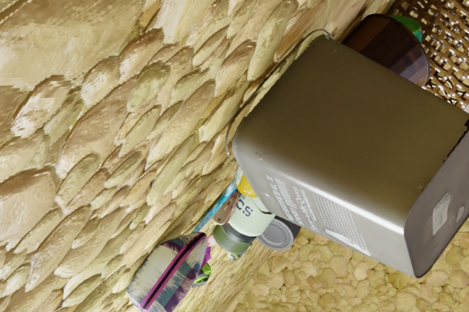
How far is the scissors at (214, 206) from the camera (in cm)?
105.8
